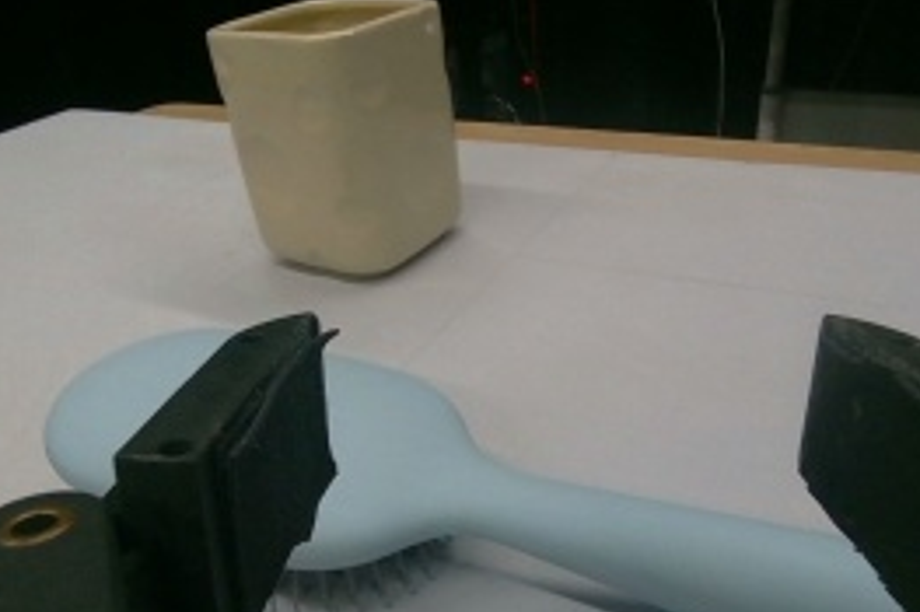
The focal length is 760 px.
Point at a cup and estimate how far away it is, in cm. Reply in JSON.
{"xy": [341, 134], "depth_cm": 30.2}
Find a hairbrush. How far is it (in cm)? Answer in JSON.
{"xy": [536, 512], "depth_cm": 17.7}
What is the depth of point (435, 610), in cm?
19.0
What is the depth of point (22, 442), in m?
0.26
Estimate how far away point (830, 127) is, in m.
1.43
